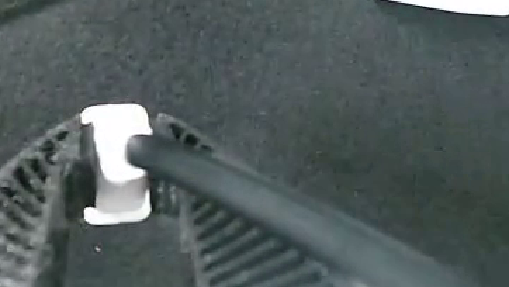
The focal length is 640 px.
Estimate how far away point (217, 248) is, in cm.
9.4
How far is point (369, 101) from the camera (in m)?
0.211
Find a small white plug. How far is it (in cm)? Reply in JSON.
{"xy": [108, 172], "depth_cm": 12.4}
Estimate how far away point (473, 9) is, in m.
0.214
